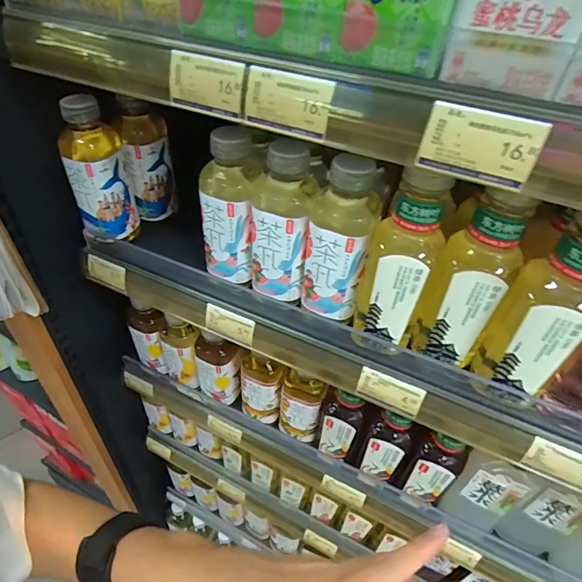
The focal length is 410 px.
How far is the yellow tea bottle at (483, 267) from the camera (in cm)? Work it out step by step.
Edges: (516, 193), (430, 356)
Real span: about 16.9 cm
Span in the image = sqrt((516 - 430)^2 + (356 - 193)^2) = 184 px
Distance from the camera = focal length * real span / span in the image = 410 * 16.9 / 184 = 37.7 cm
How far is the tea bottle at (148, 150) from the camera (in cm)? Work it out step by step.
Edges: (129, 96), (165, 219)
Real span: about 17.5 cm
Span in the image = sqrt((165 - 129)^2 + (219 - 96)^2) = 128 px
Distance from the camera = focal length * real span / span in the image = 410 * 17.5 / 128 = 56.1 cm
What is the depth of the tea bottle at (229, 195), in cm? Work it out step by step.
Edges: (235, 125), (221, 279)
Real span: about 17.1 cm
Span in the image = sqrt((235 - 221)^2 + (279 - 125)^2) = 155 px
Distance from the camera = focal length * real span / span in the image = 410 * 17.1 / 155 = 45.2 cm
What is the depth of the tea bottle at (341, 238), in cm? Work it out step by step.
Edges: (361, 156), (316, 314)
Real span: about 16.7 cm
Span in the image = sqrt((361 - 316)^2 + (314 - 156)^2) = 164 px
Distance from the camera = focal length * real span / span in the image = 410 * 16.7 / 164 = 41.8 cm
